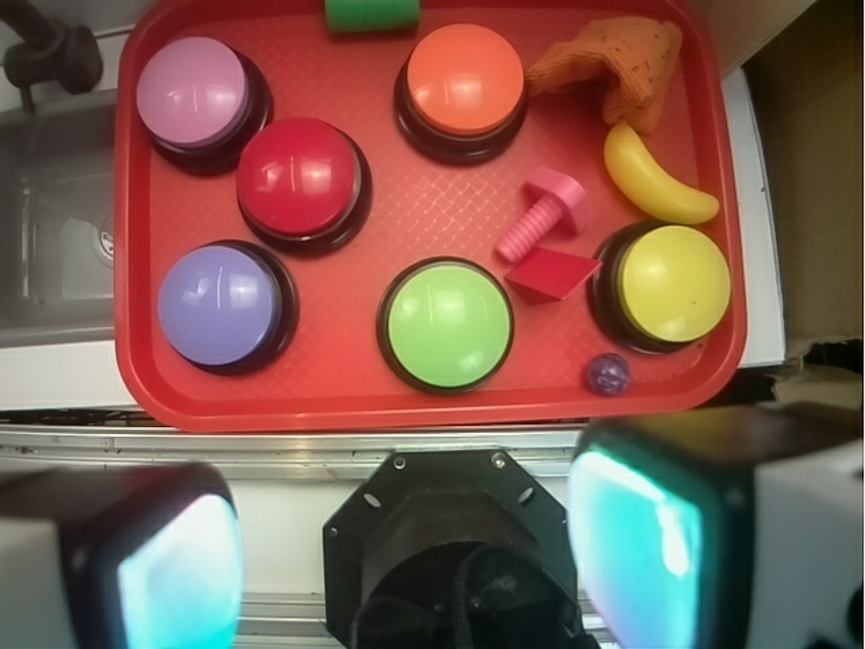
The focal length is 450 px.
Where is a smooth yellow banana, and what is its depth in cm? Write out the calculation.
Position in the image: (656, 176)
Edges: (604, 142), (702, 223)
Span in pixels = sqrt((702 - 604)^2 + (223 - 142)^2) = 127 px
True span: about 8.5 cm
Distance = focal length * true span / span in pixels = 450 * 8.5 / 127 = 30.1 cm
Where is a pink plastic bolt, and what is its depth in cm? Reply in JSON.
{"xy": [541, 214], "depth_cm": 27.2}
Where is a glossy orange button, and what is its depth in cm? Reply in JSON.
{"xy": [464, 88], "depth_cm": 26.2}
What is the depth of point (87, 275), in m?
0.285
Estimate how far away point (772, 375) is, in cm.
30.2
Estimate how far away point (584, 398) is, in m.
0.282
